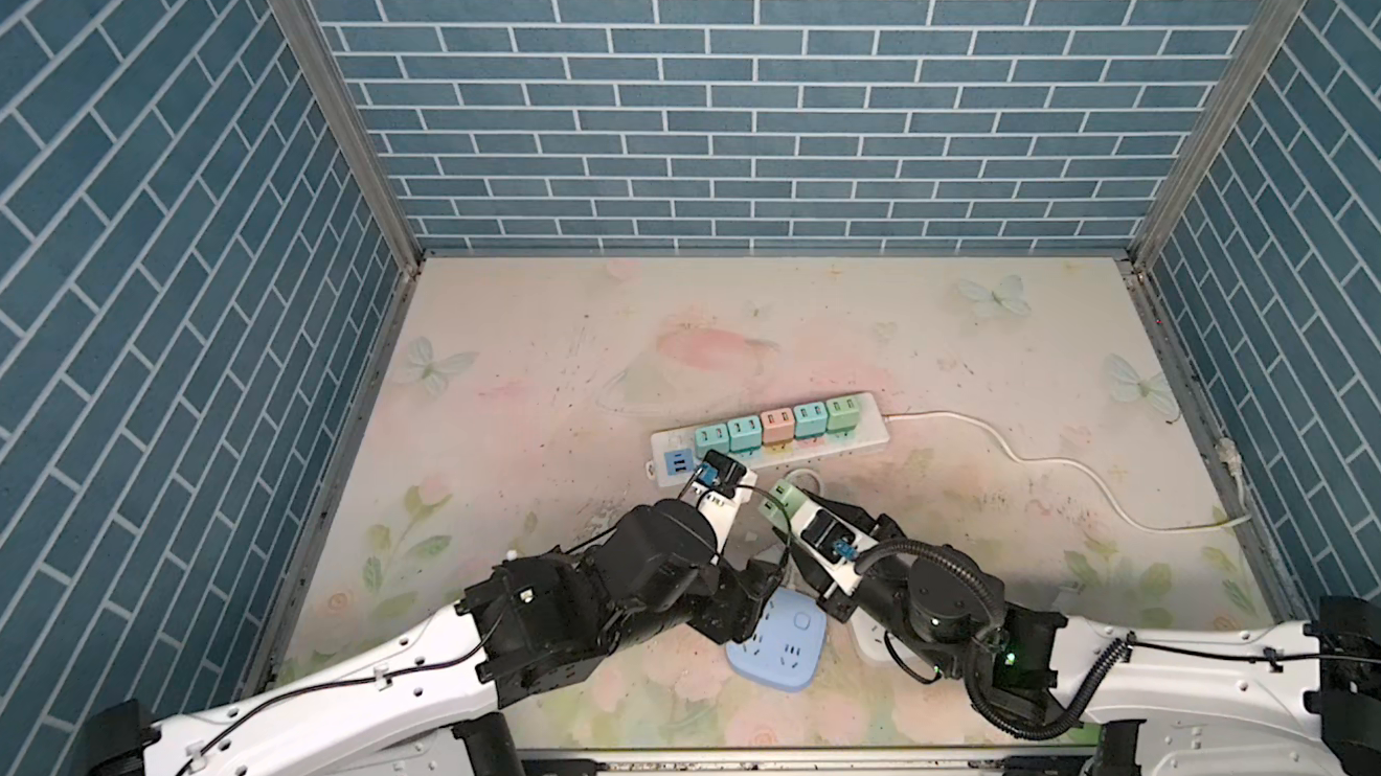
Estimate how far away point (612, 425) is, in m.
1.04
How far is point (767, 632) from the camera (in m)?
0.83
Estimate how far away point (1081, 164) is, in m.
1.14
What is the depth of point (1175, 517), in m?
0.95
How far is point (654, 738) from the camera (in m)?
0.80
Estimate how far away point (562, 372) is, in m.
1.09
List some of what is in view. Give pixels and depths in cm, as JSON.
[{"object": "green plug adapter", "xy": [842, 414], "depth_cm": 96.6}, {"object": "pink plug adapter", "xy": [777, 426], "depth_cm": 95.0}]
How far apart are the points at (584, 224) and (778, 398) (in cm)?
43.6
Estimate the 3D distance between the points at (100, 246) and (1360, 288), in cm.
123.6
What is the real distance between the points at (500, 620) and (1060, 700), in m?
0.41
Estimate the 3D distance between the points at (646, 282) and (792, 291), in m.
0.23
